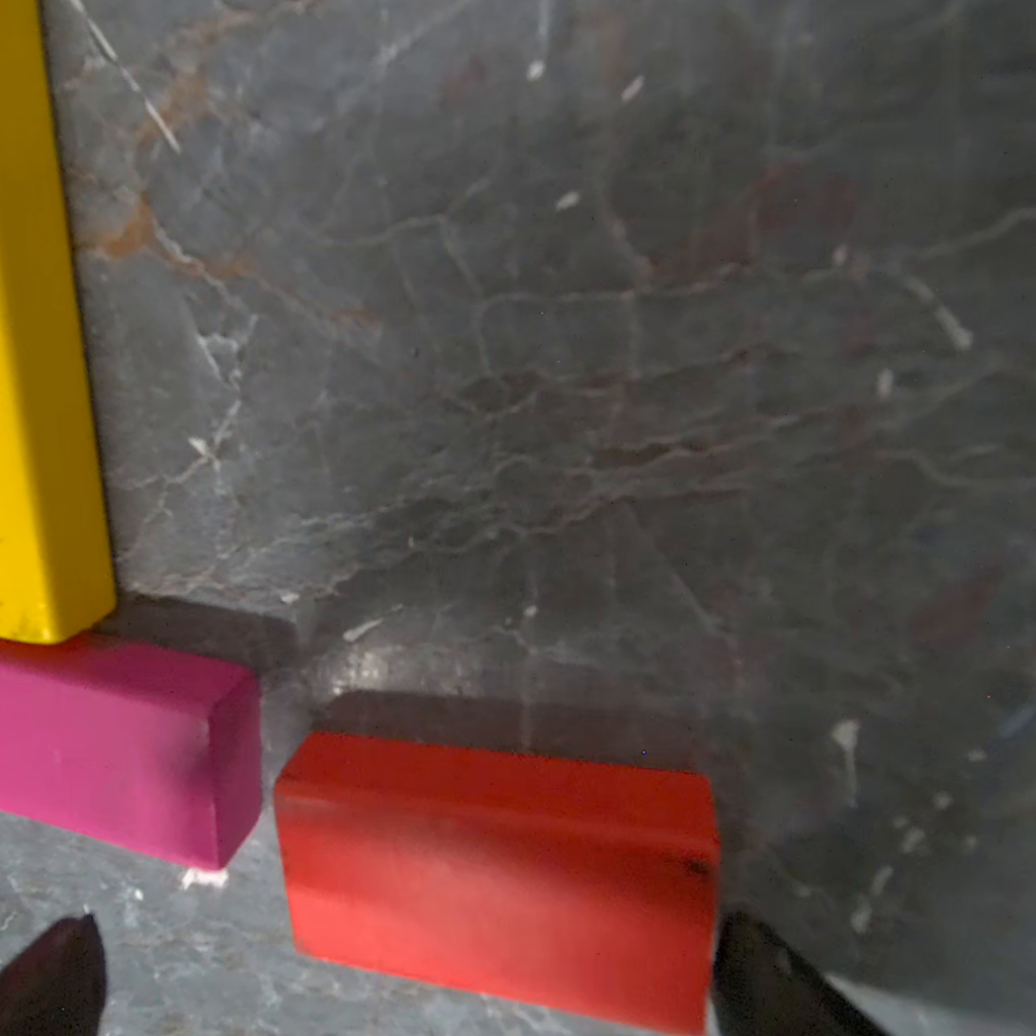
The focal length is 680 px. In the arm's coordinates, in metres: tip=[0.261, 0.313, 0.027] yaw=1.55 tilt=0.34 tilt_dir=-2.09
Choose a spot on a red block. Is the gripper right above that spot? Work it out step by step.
Red block: at (496, 876)
Where the gripper would land: (435, 942)
Error right in the picture ≈ 0.009 m
Error up in the picture ≈ 0.012 m
Picture right, in the arm's axes = (cos(yaw), sin(yaw)) = (cos(1.55), sin(1.55)) = (0.021, 1.000)
Picture up, in the arm's axes = (-sin(yaw), cos(yaw)) = (-1.000, 0.021)
Move = error right × picture right + error up × picture up = 0.009 × (0.021, 1.000) + 0.012 × (-1.000, 0.021) = (-0.012, 0.009) m
Target = tip + move = (0.261, 0.313) + (-0.012, 0.009) = (0.249, 0.322) m
Length of the move = √((-0.012)² + 0.009²) = 0.015 m
Lined up (within 0.02 m)? 0.015 < 0.02, so yes
